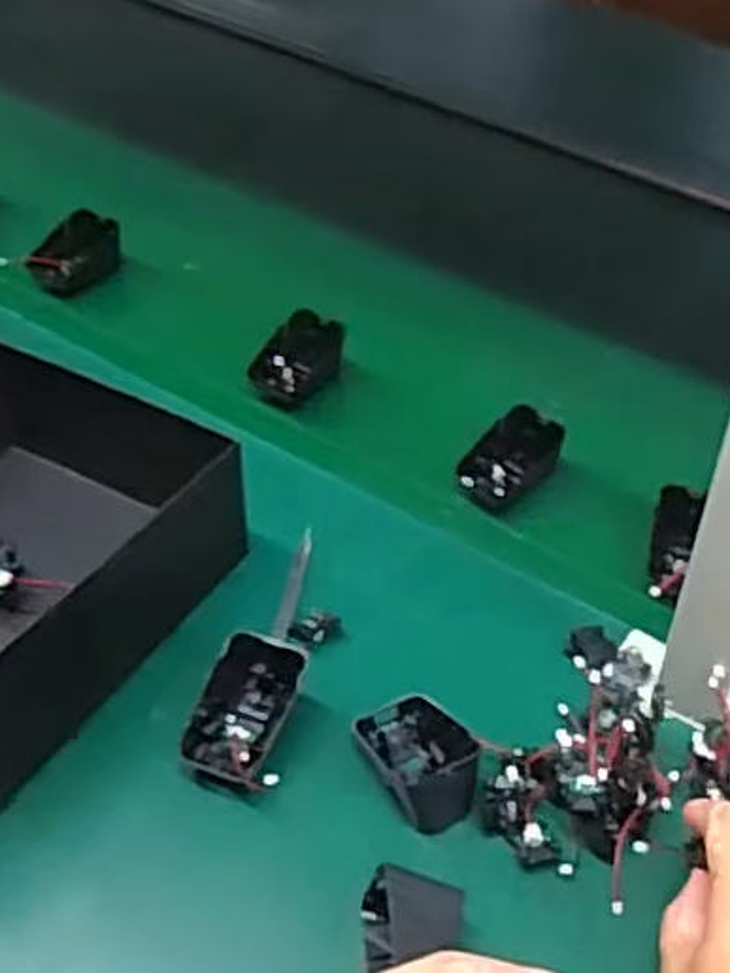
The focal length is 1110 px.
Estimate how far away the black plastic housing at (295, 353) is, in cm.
77.7
